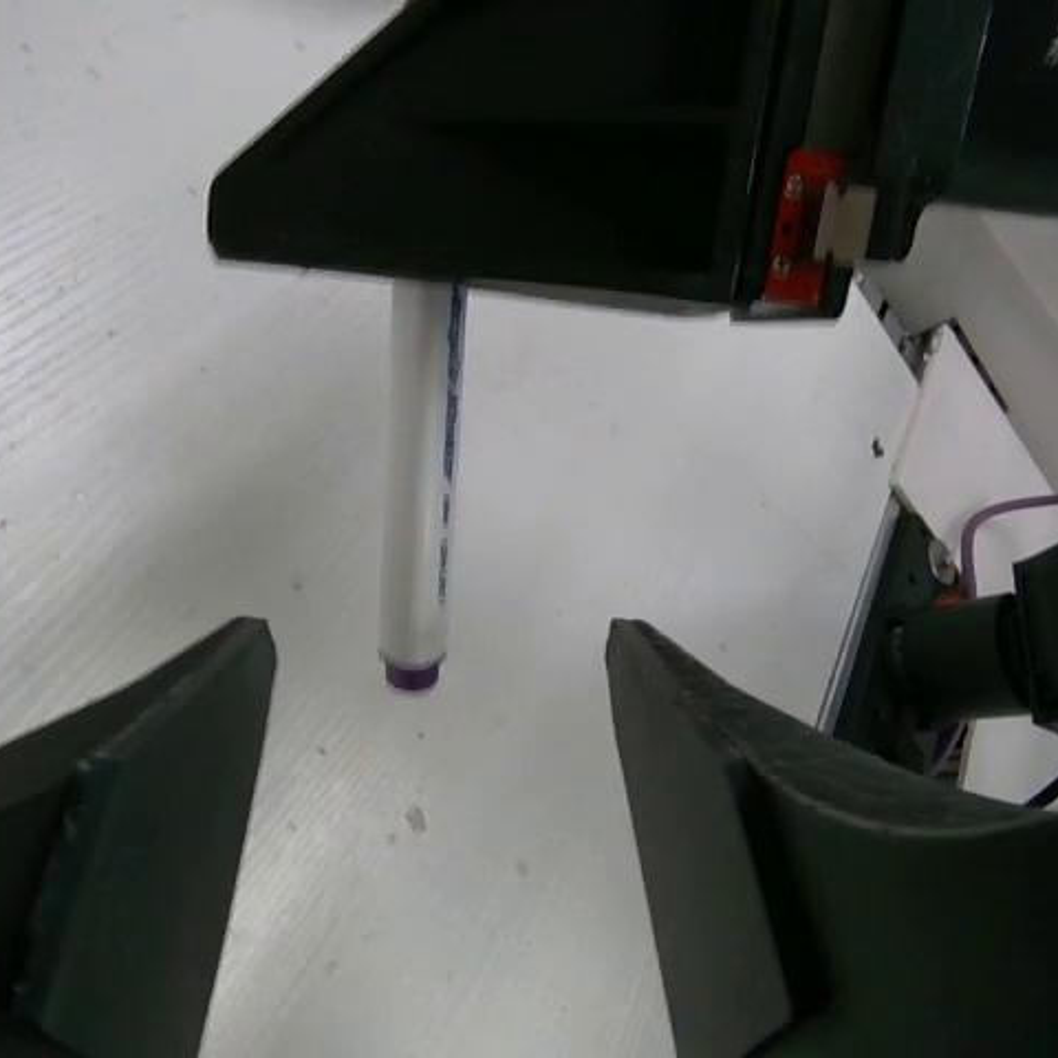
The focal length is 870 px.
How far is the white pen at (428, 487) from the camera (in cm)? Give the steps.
Real size ~ 1.1 cm
Edge pixels: (386, 486), (452, 488)
Apparent size = sqrt((452 - 386)**2 + (488 - 486)**2) = 66 px
Depth = focal length * real size / apparent size = 870 * 1.1 / 66 = 14.5 cm
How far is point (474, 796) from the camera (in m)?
0.286
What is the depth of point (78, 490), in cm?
23.2
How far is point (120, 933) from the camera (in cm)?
8.5
